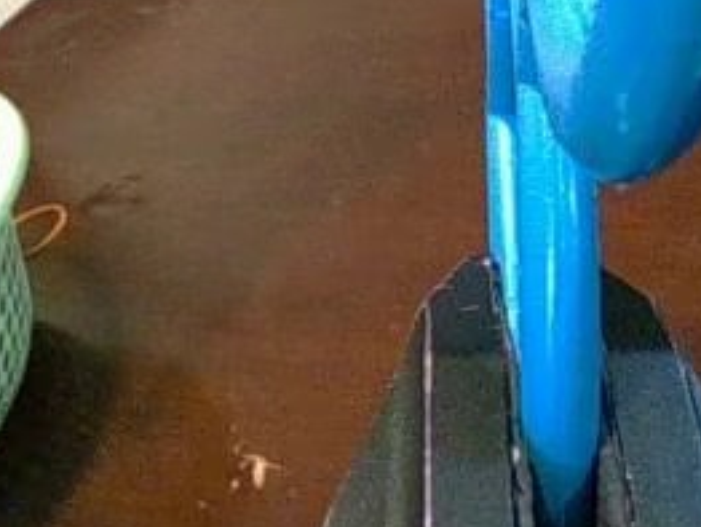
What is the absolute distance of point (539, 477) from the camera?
0.249 feet

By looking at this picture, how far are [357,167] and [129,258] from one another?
0.107 m

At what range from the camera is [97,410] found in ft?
1.330

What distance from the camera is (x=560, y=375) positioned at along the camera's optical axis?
2.99 inches

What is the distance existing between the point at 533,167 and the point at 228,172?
17.42 inches

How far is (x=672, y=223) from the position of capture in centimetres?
35.6

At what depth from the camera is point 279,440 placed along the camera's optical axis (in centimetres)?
35.7

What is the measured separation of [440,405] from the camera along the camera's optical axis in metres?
0.080

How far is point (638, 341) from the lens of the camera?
83mm

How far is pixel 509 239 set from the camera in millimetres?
82

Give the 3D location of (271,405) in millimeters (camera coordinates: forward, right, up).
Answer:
(371, -26, -46)

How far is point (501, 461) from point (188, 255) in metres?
0.402

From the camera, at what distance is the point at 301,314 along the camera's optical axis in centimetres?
40.5

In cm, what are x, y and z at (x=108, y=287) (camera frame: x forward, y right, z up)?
(47.1, -10.1, -0.9)

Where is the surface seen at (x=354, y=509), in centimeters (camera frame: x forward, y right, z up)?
(7.8, 0.0, -1.7)

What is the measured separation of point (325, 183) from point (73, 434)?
0.145m
